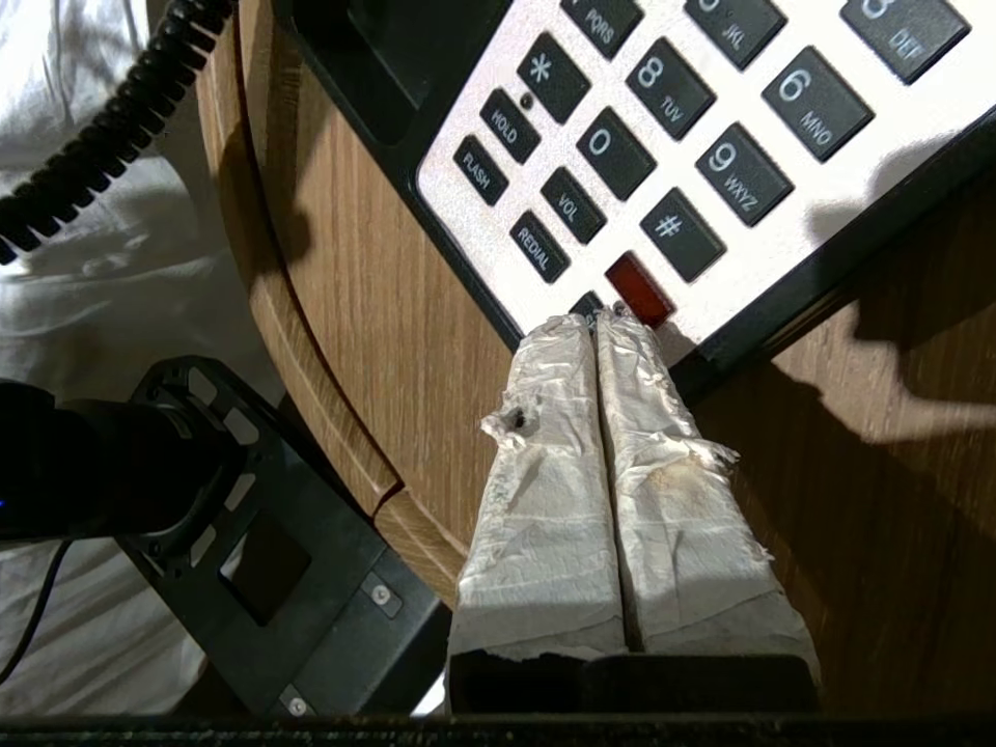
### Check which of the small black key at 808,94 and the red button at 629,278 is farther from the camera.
the red button

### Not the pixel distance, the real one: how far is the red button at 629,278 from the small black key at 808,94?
roughly 4.7 centimetres

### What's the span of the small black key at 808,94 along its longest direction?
roughly 1.6 centimetres

